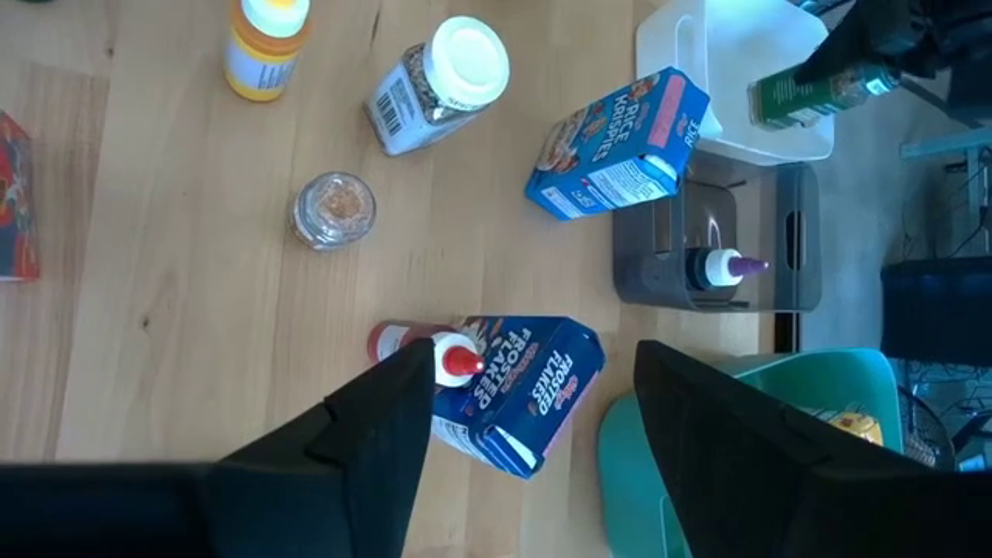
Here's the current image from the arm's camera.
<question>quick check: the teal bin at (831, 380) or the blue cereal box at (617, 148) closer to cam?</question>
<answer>the blue cereal box</answer>
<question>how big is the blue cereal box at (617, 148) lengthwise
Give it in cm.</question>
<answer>13.5 cm</answer>
